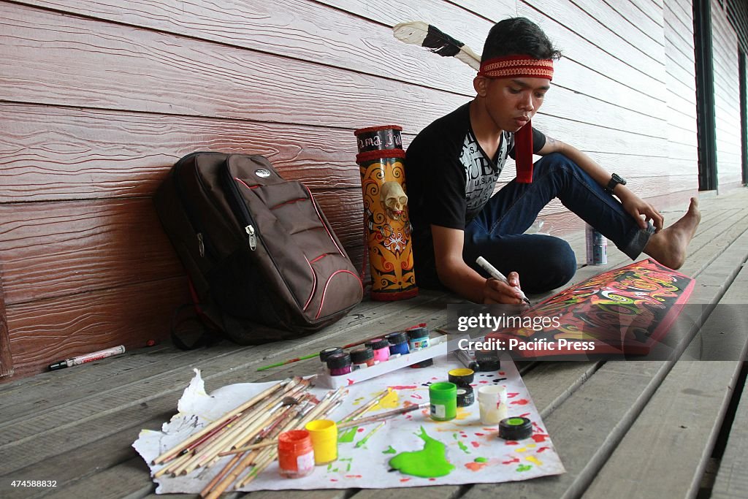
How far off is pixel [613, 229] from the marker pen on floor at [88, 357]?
As the crow flies, the marker pen on floor at [88, 357] to pixel [613, 229] is 49.5 inches.

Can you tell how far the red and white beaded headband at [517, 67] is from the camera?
In this image, the depth of the red and white beaded headband at [517, 67] is roughly 71.1 inches.

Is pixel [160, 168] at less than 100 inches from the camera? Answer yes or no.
Yes

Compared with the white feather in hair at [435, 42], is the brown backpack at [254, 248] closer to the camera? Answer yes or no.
Yes

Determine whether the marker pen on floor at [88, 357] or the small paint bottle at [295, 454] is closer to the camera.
Between the marker pen on floor at [88, 357] and the small paint bottle at [295, 454], the one closer to the camera is the small paint bottle.

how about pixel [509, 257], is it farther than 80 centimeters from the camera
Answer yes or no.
Yes

